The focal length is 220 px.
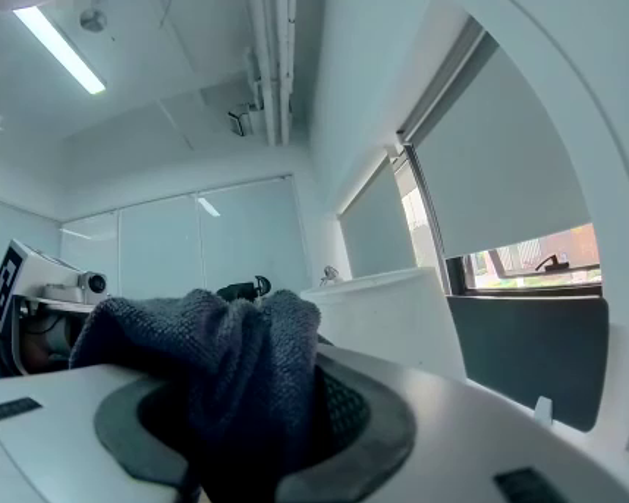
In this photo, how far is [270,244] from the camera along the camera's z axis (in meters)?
2.527

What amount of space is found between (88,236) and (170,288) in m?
1.589

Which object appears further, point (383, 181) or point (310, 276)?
point (310, 276)

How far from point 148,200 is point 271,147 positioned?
69.87 inches

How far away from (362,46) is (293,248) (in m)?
2.035

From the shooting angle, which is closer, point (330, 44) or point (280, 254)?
point (330, 44)

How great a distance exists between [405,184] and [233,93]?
108.46 inches

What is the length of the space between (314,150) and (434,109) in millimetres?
1811

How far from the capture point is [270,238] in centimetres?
253.3

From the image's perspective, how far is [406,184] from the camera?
120.6 cm

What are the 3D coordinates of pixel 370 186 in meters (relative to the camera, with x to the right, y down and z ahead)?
(0.403, -0.450, 1.553)

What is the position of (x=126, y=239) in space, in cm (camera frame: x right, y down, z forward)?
(-241.6, -12.4, 222.9)

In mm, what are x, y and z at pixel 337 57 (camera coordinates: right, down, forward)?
(205, -1186, 1119)

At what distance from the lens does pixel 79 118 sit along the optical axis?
5.728 ft

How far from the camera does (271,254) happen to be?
2.519 m

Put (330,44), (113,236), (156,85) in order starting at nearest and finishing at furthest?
(330,44) < (156,85) < (113,236)

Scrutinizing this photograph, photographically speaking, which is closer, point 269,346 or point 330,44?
point 269,346

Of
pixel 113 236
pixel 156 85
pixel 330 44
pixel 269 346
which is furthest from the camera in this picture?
pixel 113 236

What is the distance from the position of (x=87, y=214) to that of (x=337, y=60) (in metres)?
3.609

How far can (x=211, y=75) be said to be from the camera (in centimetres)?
208.1

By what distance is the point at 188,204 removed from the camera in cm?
240.4

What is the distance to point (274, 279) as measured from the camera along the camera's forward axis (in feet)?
8.197

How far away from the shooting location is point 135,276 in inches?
87.29
